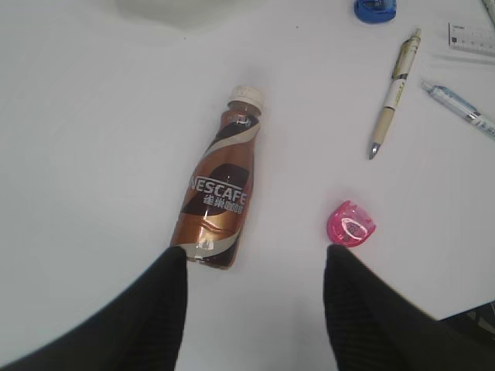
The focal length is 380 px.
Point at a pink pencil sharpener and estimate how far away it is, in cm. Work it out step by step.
Location: (353, 226)
Opposite edges: (333, 212), (363, 242)
Span in the image = √((363 − 333)² + (242 − 212)²) = 42 px
True span ≈ 3.7 cm
Depth = focal length × true span / span in the image = 380 × 3.7 / 42 = 33.5 cm
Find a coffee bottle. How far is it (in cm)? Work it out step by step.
Location: (223, 182)
Opposite edges: (199, 263), (249, 87)
Span in the image = √((249 − 199)² + (263 − 87)²) = 183 px
True span ≈ 15.9 cm
Depth = focal length × true span / span in the image = 380 × 15.9 / 183 = 33.0 cm
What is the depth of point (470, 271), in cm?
35.2
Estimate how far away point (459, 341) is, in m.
0.070
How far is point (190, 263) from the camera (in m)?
0.355
